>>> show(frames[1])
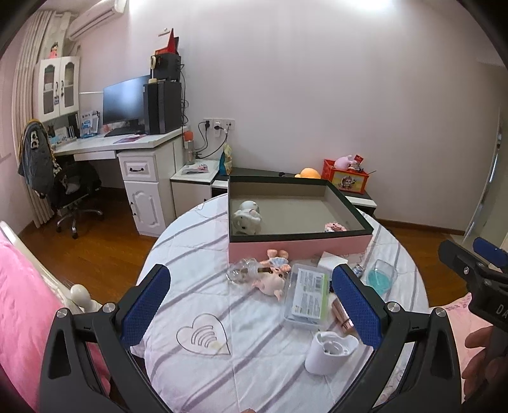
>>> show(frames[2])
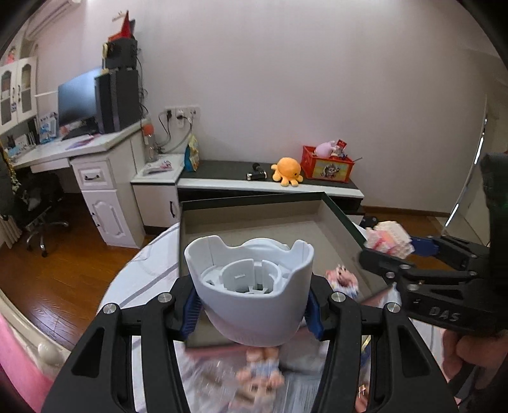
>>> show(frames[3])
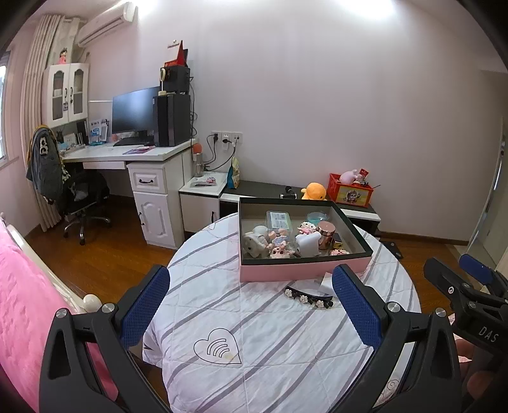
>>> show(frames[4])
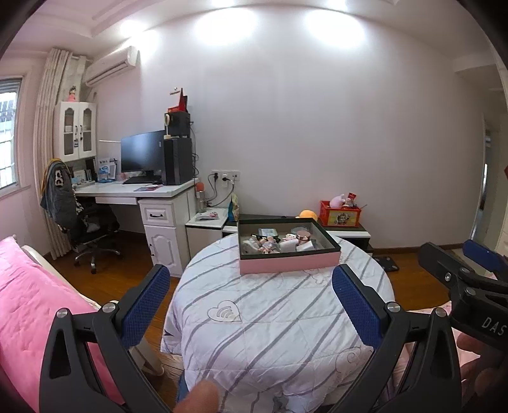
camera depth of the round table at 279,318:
0.340 meters.
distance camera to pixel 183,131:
1.446 meters.
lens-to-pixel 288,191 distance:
1.691 meters.
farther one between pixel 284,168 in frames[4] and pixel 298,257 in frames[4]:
Pixel 284,168 in frames[4].
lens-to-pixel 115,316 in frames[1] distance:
0.057 meters.
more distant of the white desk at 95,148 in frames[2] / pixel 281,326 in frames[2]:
The white desk at 95,148 in frames[2].
